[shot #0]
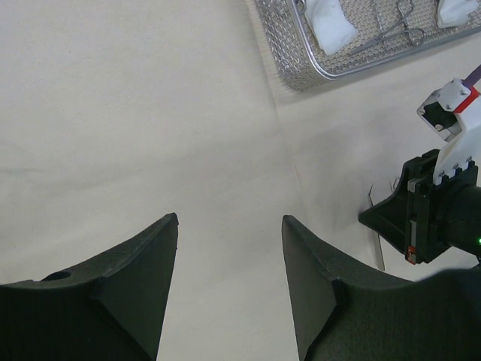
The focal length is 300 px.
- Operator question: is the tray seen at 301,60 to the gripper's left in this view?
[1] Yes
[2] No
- [2] No
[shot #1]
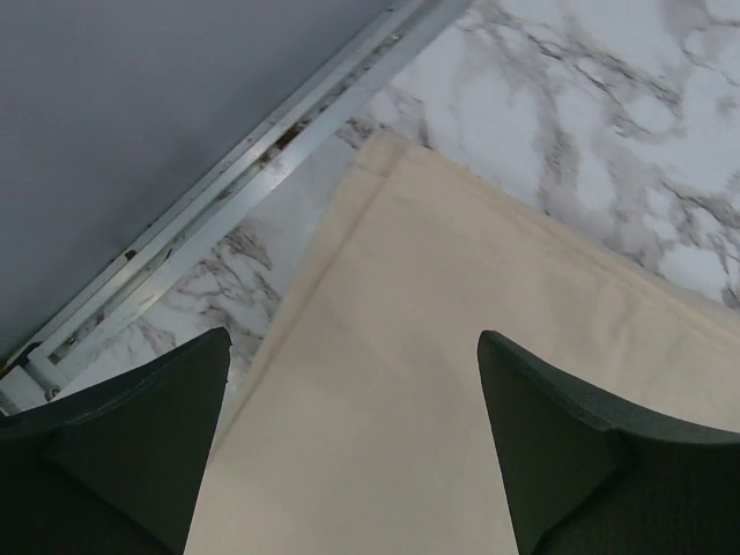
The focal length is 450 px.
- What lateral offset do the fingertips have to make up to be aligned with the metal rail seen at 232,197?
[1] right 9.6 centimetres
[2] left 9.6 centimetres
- [2] left 9.6 centimetres
